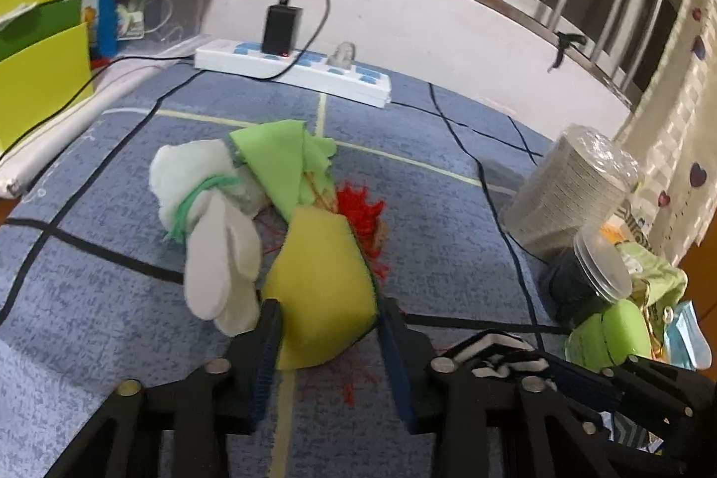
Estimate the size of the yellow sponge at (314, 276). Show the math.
Actual size ≈ 6.0 cm
Edges: (300, 207), (331, 358)
Size in the image = sqrt((331 - 300)^2 + (358 - 207)^2) = 154 px
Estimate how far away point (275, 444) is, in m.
0.11
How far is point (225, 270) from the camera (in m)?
0.13
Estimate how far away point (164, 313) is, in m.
0.13
